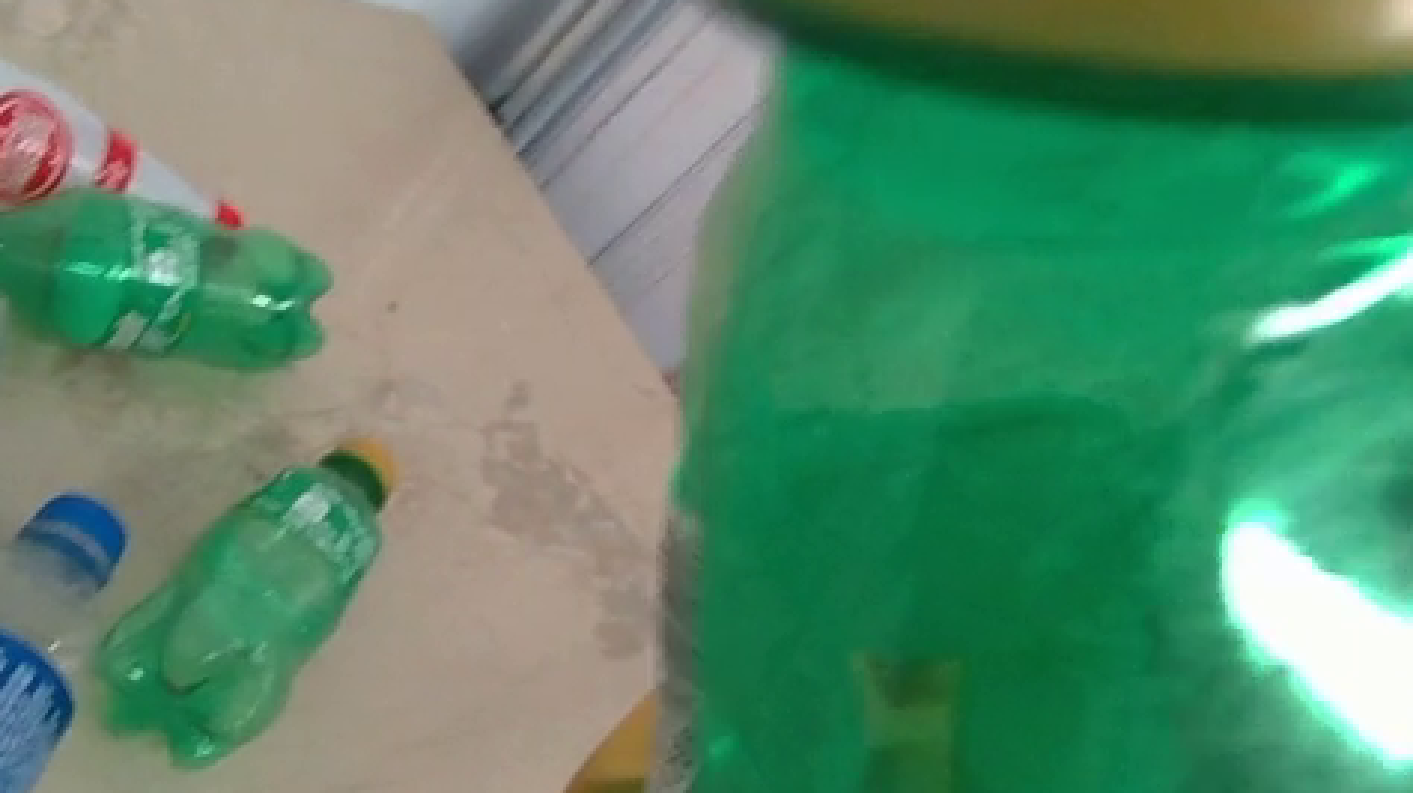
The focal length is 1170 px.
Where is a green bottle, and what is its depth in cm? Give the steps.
Location: (102, 269)
Edge pixels: (102, 346), (134, 197)
Span in pixels = √((134 - 102)² + (346 - 197)²) = 152 px
Physical span ≈ 5.8 cm
Distance = focal length · physical span / span in pixels = 1170 · 5.8 / 152 = 44.6 cm
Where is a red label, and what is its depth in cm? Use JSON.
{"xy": [16, 159], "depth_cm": 44.2}
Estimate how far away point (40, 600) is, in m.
0.33
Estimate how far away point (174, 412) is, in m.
0.48
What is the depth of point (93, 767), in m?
0.37
